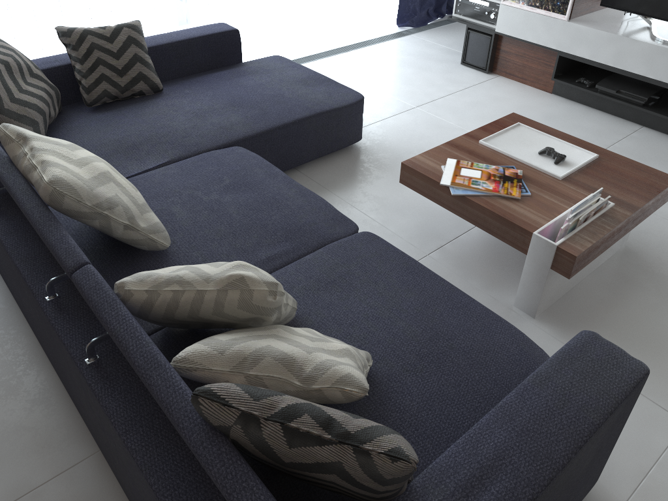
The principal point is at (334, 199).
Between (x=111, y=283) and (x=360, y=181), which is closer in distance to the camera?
(x=111, y=283)

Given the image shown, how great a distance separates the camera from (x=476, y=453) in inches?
44.0

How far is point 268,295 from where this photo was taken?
131 cm

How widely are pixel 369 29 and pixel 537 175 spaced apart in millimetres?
2976

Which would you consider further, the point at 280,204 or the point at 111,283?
the point at 280,204

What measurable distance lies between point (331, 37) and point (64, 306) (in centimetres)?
357

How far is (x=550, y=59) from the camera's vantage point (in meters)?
3.85

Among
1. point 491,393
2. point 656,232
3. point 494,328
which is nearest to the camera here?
point 491,393

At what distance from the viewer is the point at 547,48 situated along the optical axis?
378cm

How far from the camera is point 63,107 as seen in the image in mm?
2846

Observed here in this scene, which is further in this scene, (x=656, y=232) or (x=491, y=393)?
(x=656, y=232)

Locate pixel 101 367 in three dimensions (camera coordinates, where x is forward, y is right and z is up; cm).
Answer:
(135, -55, -39)

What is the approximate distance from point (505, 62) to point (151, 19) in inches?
95.9

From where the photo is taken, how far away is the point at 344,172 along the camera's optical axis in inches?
118

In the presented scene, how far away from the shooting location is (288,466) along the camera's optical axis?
1.02 metres

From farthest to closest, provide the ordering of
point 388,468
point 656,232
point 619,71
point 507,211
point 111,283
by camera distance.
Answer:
point 619,71
point 656,232
point 507,211
point 111,283
point 388,468

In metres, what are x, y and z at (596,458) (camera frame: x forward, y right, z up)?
(1.35, 0.61, -0.61)

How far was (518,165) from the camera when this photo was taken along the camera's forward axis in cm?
240

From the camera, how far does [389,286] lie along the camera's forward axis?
70.8 inches

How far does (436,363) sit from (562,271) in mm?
696

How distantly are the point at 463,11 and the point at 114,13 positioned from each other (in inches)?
95.3

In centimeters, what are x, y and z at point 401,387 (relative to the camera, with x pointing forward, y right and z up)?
(147, 17, -48)

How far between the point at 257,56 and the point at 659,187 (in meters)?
2.86
